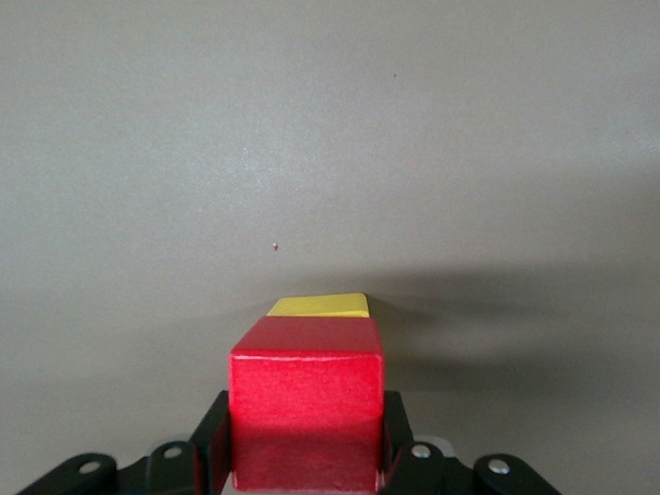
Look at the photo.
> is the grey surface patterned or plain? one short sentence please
it's mostly plain grey with a couple of tiny specks on it.
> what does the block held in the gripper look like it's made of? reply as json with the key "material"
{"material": "painted wood"}
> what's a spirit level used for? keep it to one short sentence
it checks whether a surface is perfectly horizontal or vertical.
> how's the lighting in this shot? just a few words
dim and uneven, with soft shadows
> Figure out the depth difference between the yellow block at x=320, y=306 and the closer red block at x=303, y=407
3.1 inches.
